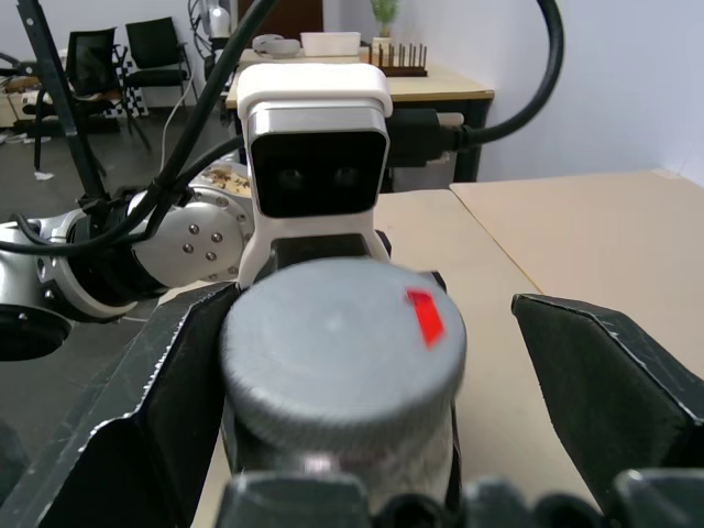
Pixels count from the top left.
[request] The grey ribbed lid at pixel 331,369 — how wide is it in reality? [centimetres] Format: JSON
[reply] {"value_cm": 4.5}
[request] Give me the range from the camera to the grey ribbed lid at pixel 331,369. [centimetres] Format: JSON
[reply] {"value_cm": 7.6}
